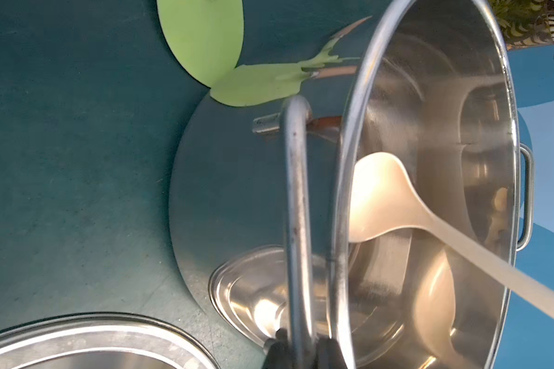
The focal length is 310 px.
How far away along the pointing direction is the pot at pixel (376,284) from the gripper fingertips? 154 millimeters.
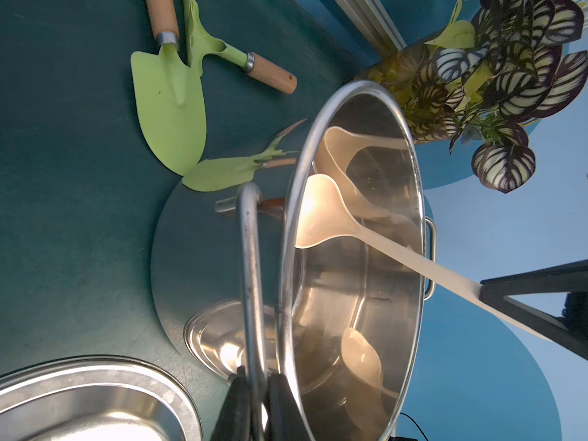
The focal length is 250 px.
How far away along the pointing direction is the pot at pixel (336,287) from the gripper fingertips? 194 millimeters.
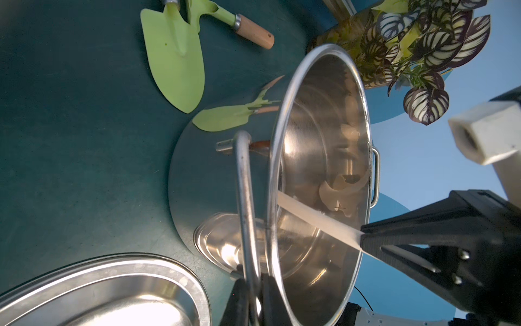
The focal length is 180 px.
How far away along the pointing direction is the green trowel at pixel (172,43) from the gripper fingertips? 189 millimeters.
